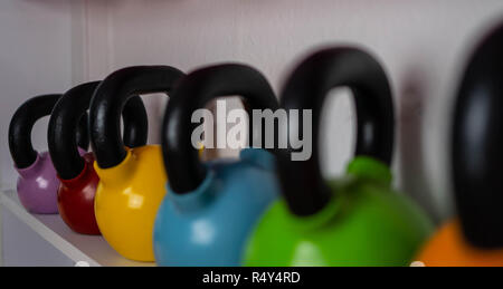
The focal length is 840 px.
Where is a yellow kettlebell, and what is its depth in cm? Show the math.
Pixel: (125, 164)
Opposite edges: (127, 68), (127, 258)
Size in pixels = 258 - 68 = 190 px
True size ~ 22.5 cm
Distance = focal length * true size / size in pixels = 840 * 22.5 / 190 = 99.5 cm
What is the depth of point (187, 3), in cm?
137.4
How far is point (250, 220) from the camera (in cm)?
84.5
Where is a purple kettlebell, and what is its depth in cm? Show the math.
Pixel: (34, 161)
Opposite edges: (37, 96), (38, 213)
Size in pixels = sqrt((38 - 37)**2 + (213 - 96)**2) = 117 px
True size ~ 18.4 cm
Distance = focal length * true size / size in pixels = 840 * 18.4 / 117 = 132.1 cm
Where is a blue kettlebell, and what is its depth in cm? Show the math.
Pixel: (217, 184)
Opposite edges: (199, 265), (230, 64)
Size in pixels = sqrt((230 - 199)**2 + (265 - 64)**2) = 203 px
True size ~ 20.3 cm
Distance = focal length * true size / size in pixels = 840 * 20.3 / 203 = 84.0 cm
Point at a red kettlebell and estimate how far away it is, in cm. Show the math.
Pixel: (83, 165)
Opposite edges: (68, 225), (100, 82)
Size in pixels = sqrt((100 - 68)**2 + (225 - 82)**2) = 147 px
True size ~ 20.0 cm
Distance = focal length * true size / size in pixels = 840 * 20.0 / 147 = 114.3 cm
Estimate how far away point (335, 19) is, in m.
1.02
